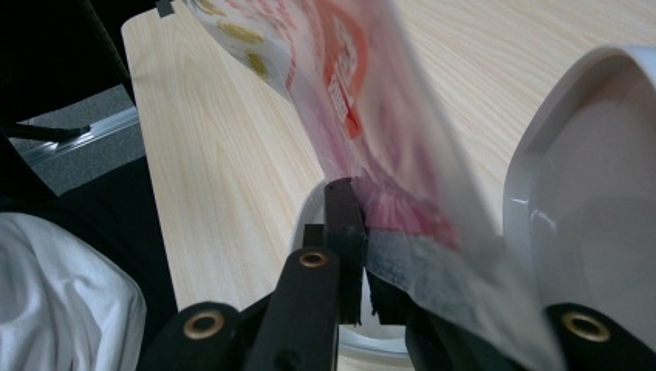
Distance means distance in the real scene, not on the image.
What is the direct line distance between pixel 382,305 and pixel 283,187? Tell me briefly. -> Straight-line distance, pixel 382,305 to pixel 283,187: 20.8 cm.
Pixel 525,180 vs pixel 50,354: is the first one farther from the camera? Reply YES or NO. -> NO
How far do you reckon pixel 271,275 is from pixel 50,354? Use a full sentence. -> The real-world distance between pixel 271,275 and pixel 50,354 is approximately 17.9 cm.
